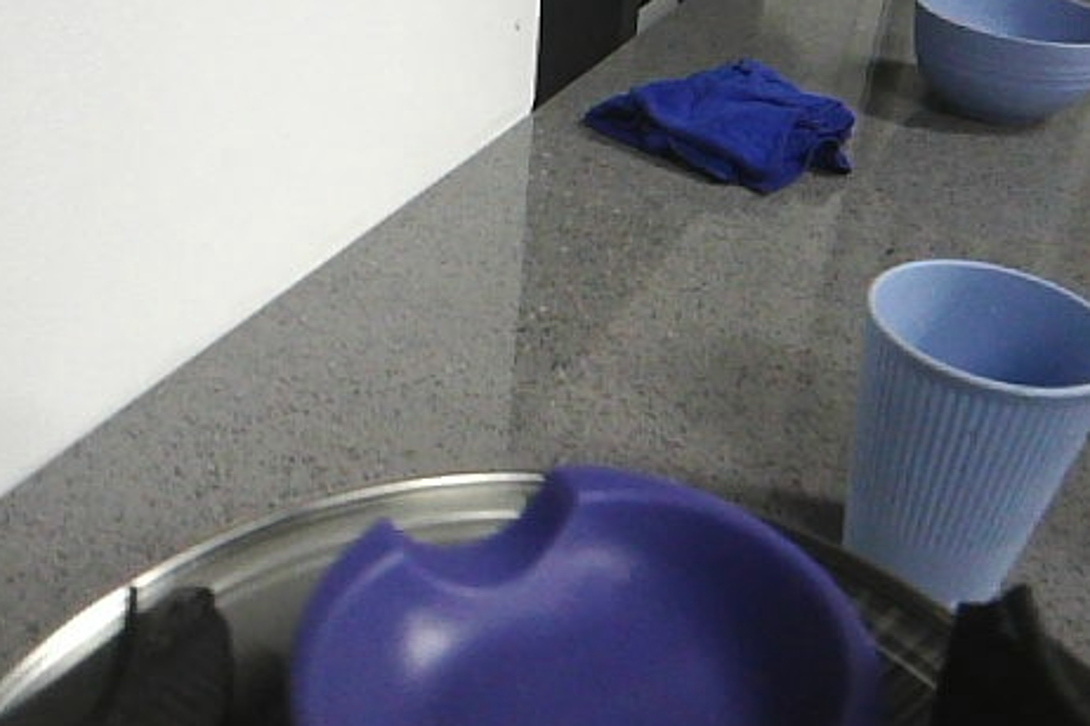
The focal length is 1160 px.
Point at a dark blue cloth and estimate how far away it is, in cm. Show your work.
Position in the image: (737, 121)
Endpoints: (647, 84), (848, 165)
Size in the image = sqrt((848 - 647)**2 + (165 - 84)**2) = 217 px
Real size ~ 13.9 cm
Distance from the camera = focal length * real size / size in the image = 1160 * 13.9 / 217 = 74.3 cm
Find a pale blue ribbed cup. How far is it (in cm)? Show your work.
Position in the image: (1003, 434)
Endpoints: (863, 364), (1061, 479)
Size in the image = sqrt((1061 - 863)**2 + (479 - 364)**2) = 229 px
Real size ~ 7.2 cm
Distance from the camera = focal length * real size / size in the image = 1160 * 7.2 / 229 = 36.5 cm
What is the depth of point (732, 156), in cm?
71.4
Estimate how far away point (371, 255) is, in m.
0.592
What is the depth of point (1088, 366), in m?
0.378
